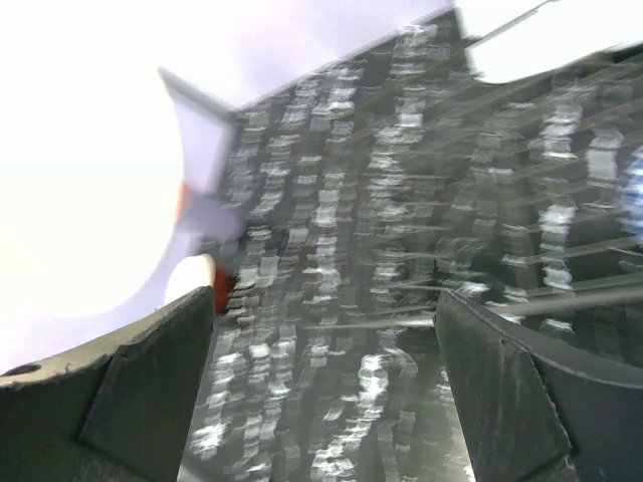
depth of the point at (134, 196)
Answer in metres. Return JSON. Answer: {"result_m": 0.795}
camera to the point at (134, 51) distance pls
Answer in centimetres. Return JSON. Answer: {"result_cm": 80.1}
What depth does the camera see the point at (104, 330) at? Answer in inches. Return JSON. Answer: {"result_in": 29.5}
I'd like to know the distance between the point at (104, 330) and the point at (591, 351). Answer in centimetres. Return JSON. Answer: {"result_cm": 77.5}
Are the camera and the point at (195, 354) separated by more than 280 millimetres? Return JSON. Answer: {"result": false}
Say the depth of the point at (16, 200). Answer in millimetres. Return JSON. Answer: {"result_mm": 663}
